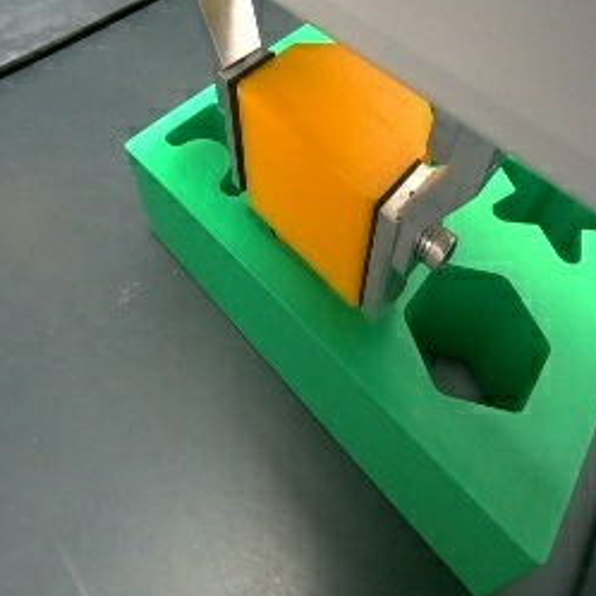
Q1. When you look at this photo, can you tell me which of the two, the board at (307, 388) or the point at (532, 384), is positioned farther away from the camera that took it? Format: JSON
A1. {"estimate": "board at (307, 388)"}

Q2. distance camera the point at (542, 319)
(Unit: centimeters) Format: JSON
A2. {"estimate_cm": 14}

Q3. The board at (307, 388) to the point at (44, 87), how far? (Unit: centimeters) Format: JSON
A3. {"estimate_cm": 33}

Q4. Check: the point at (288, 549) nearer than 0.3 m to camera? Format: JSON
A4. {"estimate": true}

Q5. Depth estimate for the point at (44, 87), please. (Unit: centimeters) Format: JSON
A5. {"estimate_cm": 33}

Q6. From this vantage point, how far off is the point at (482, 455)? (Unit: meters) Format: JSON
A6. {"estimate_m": 0.12}

